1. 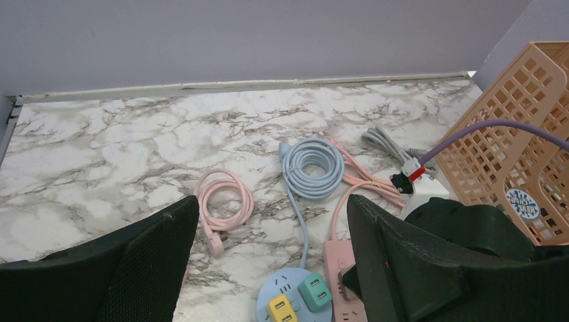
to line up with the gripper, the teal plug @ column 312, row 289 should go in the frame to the left.
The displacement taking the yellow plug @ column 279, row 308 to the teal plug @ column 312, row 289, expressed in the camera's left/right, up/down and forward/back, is 4 cm to the right, 2 cm up and 2 cm forward.
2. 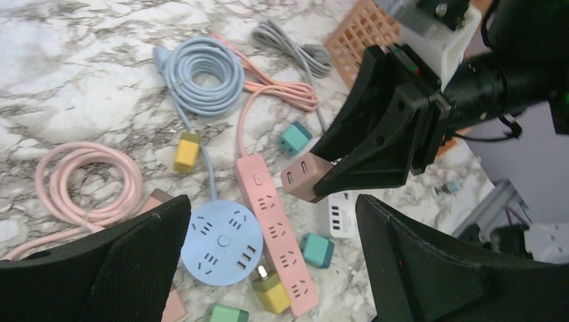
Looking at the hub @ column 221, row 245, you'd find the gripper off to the right in this shot.
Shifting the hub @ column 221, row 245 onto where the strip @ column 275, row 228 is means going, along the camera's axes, 7 cm to the right, 1 cm up and 4 cm forward.
